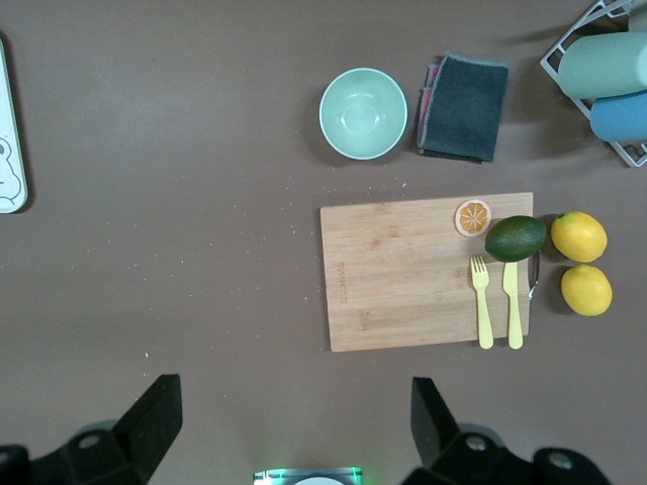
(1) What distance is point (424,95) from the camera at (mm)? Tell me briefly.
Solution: Somewhere near 570mm.
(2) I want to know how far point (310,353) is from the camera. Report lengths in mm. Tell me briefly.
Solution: Approximately 656mm.
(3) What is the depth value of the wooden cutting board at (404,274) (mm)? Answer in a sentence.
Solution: The camera is 616mm from the wooden cutting board at (404,274).
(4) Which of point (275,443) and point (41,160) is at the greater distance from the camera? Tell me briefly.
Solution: Looks like point (275,443).
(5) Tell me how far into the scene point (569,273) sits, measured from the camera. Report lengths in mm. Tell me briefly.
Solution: Estimated at 615mm.
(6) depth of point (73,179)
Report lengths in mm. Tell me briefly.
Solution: About 588mm from the camera.
